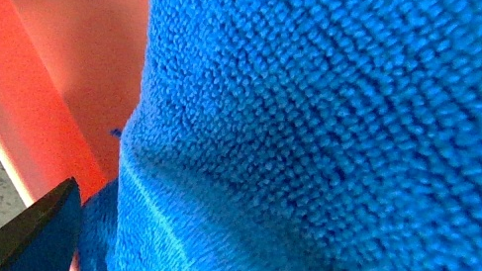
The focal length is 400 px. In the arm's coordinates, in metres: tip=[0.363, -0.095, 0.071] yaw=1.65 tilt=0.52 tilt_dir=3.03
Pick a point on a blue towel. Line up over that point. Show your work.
Blue towel: pixel (335, 89)
Going straight down, the gripper lands at: (237, 192)
Gap right in the picture ≈ 0.010 m
Gap up in the picture ≈ 0.025 m
Picture right, in the arm's axes = (cos(yaw), sin(yaw)) = (cos(1.65), sin(1.65)) = (-0.079, 0.997)
Picture up, in the arm's axes = (-sin(yaw), cos(yaw)) = (-0.997, -0.079)
Move = gap right * picture right + gap up * picture up = 0.010 * (-0.079, 0.997) + 0.025 * (-0.997, -0.079) = (-0.026, 0.008) m
New position = tip + move = (0.363, -0.095) + (-0.026, 0.008) = (0.337, -0.087) m
Distance to move = sqrt((-0.026)^2 + 0.008^2) = 0.027 m
Lined up before the move (within 0.02 m)? 0.027 >= 0.02, so no
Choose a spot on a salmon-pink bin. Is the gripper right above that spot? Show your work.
Salmon-pink bin: pixel (18, 11)
Going straight down, the gripper lands at: (237, 192)
Gap right in the picture ≈ -0.109 m
Gap up in the picture ≈ 0.077 m
Picture right, in the arm's axes = (cos(yaw), sin(yaw)) = (cos(1.65), sin(1.65)) = (-0.079, 0.997)
Picture up, in the arm's axes = (-sin(yaw), cos(yaw)) = (-0.997, -0.079)
Move = gap right * picture right + gap up * picture up = -0.109 * (-0.079, 0.997) + 0.077 * (-0.997, -0.079) = (-0.068, -0.115) m
New position = tip + move = (0.363, -0.095) + (-0.068, -0.115) = (0.295, -0.210) m
Distance to move = sqrt((-0.068)^2 + (-0.115)^2) = 0.134 m
Lined up (within 0.02 m)? 0.134 >= 0.02, so no
